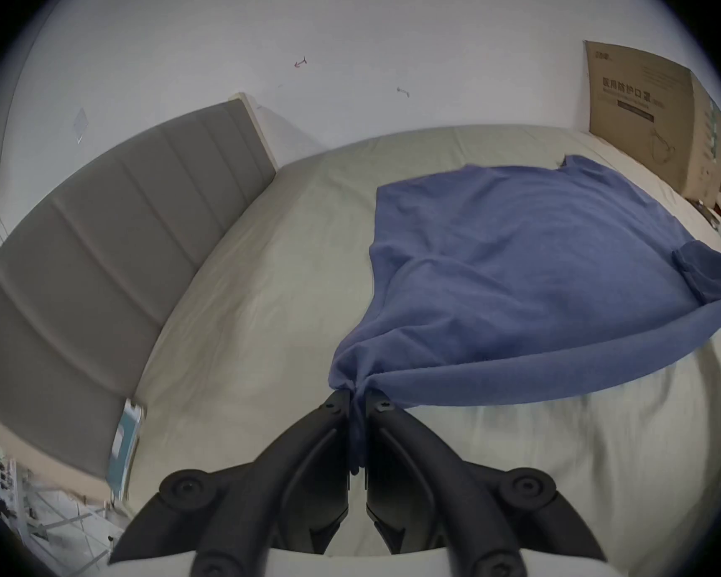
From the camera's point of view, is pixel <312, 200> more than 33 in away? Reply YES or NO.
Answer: NO.
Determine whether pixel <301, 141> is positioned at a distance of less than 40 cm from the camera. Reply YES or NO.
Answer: NO.
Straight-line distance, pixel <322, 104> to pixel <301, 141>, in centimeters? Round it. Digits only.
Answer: 18
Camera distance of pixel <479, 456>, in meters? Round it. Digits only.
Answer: 0.13
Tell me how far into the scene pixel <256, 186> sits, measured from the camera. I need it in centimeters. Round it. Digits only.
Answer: 71
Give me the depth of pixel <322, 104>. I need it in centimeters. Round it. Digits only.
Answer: 73
